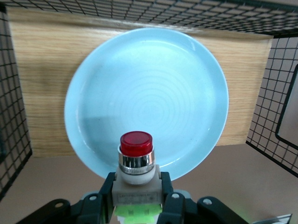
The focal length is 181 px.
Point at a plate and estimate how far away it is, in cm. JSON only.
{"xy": [154, 93], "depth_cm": 21.7}
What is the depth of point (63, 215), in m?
0.104
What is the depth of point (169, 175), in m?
0.153
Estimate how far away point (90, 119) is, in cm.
20.3
